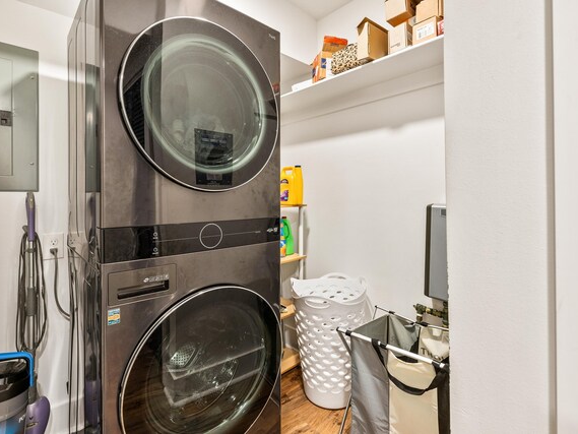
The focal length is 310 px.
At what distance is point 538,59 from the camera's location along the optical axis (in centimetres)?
55

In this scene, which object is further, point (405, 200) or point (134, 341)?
point (405, 200)

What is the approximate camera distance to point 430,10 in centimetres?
152

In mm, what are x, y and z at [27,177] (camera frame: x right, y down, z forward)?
(-1286, -195, 1495)

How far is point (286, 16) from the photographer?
7.18 ft

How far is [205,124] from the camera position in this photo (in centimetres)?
114

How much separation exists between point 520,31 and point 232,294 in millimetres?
1113

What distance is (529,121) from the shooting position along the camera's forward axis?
21.9 inches

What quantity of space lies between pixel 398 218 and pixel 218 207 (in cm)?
123

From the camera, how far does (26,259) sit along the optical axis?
1474 millimetres

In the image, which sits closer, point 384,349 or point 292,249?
point 384,349

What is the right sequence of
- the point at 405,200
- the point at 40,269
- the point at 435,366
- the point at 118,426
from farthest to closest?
the point at 405,200 → the point at 40,269 → the point at 435,366 → the point at 118,426

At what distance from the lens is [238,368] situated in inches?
50.3

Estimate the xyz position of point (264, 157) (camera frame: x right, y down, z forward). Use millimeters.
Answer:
(-105, -256, 1315)

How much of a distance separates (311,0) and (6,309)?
2608 mm

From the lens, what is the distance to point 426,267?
67.8 inches

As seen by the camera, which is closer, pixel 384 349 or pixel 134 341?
pixel 134 341

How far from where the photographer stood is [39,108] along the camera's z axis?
4.99ft

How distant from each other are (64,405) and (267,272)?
1337 mm

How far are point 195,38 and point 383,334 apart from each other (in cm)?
163

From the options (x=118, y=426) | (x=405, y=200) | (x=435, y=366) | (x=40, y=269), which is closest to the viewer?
(x=118, y=426)

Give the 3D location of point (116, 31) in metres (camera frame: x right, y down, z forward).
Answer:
(-0.53, -0.57, 0.94)

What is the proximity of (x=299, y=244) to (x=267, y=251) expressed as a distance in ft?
3.16
